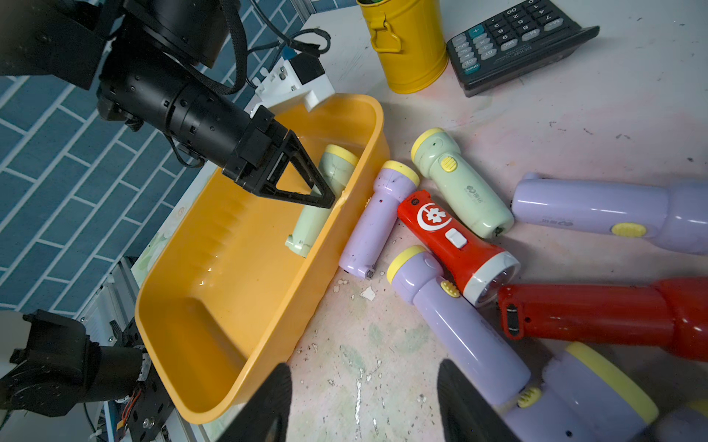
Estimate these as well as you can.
Advance the TCP 0.5 meters along its approach direction: would it remain short of the shallow orange-yellow plastic tray at x=229, y=298? Answer in JSON.
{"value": false}

Can you tell me the distance from the gripper's fingers to the calculator at x=529, y=35 in m? Answer in JSON.
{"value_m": 0.372}

What's the distance to the glossy red plastic flashlight at x=480, y=264 from the camera position in m? Answer in JSON.
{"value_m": 0.192}

The glossy red plastic flashlight at x=480, y=264 - right of the hand or not? Answer in JSON.
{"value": true}

State whether the shallow orange-yellow plastic tray at x=229, y=298 appears left or right of the gripper. Answer in JSON.
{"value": "left"}

